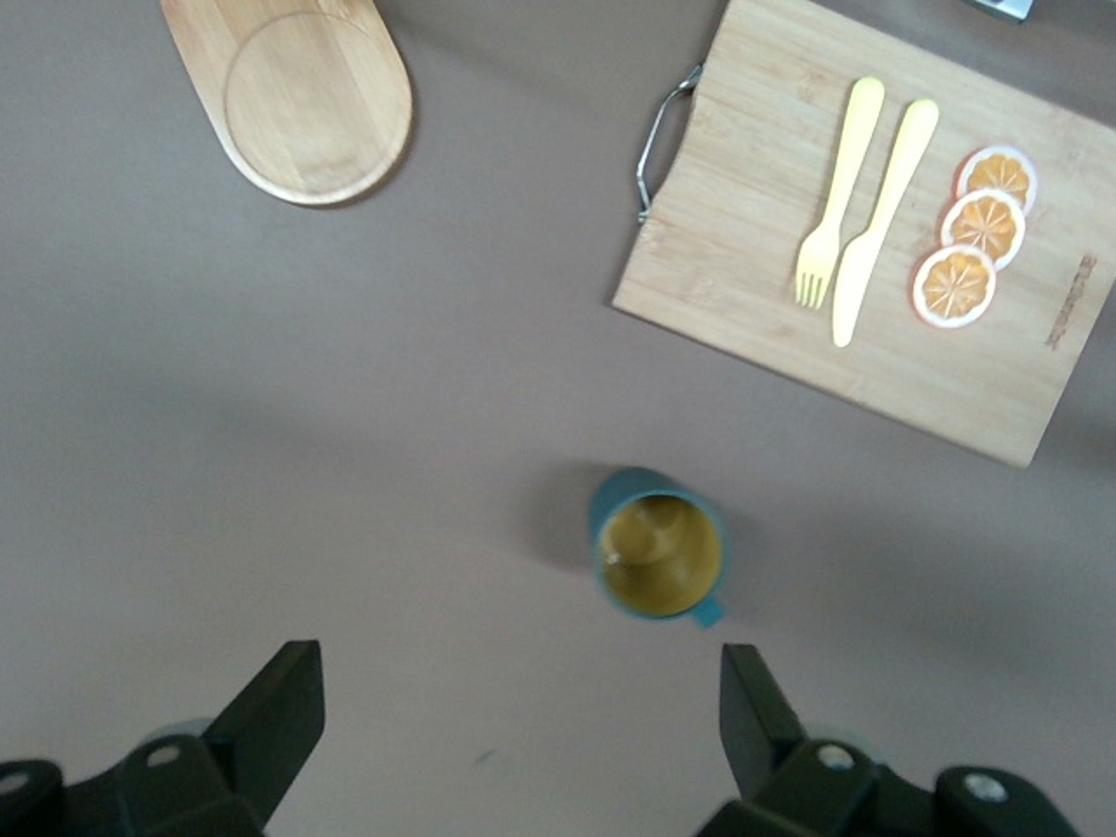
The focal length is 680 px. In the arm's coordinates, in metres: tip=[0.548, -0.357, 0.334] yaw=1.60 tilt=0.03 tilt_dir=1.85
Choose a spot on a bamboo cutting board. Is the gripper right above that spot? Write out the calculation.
Bamboo cutting board: at (738, 204)
Spot straight below the gripper: (537, 473)
Offset right in the image: about 0.144 m
Offset up in the image: about 0.189 m
Image right, in the arm's axes = (cos(yaw), sin(yaw)) = (cos(1.60), sin(1.60)) = (-0.029, 1.000)
Image up, in the arm's axes = (-sin(yaw), cos(yaw)) = (-1.000, -0.029)
Move = offset right * image right + offset up * image up = 0.144 * (-0.029, 1.000) + 0.189 * (-1.000, -0.029) = (-0.193, 0.139) m
New position = tip + move = (0.548, -0.357) + (-0.193, 0.139) = (0.355, -0.218) m
Distance to move = sqrt((-0.193)^2 + 0.139^2) = 0.238 m
Lined up (within 0.02 m)? 0.238 >= 0.02, so no
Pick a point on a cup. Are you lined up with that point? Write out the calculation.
Cup: at (660, 548)
Spot straight below the gripper: (537, 473)
Offset right in the image: about 0.089 m
Offset up in the image: about -0.057 m
Image right, in the arm's axes = (cos(yaw), sin(yaw)) = (cos(1.60), sin(1.60)) = (-0.029, 1.000)
Image up, in the arm's axes = (-sin(yaw), cos(yaw)) = (-1.000, -0.029)
Move = offset right * image right + offset up * image up = 0.089 * (-0.029, 1.000) + (-0.057) * (-1.000, -0.029) = (0.054, 0.091) m
New position = tip + move = (0.548, -0.357) + (0.054, 0.091) = (0.602, -0.266) m
Distance to move = sqrt(0.054^2 + 0.091^2) = 0.106 m
Lined up (within 0.02 m)? 0.106 >= 0.02, so no
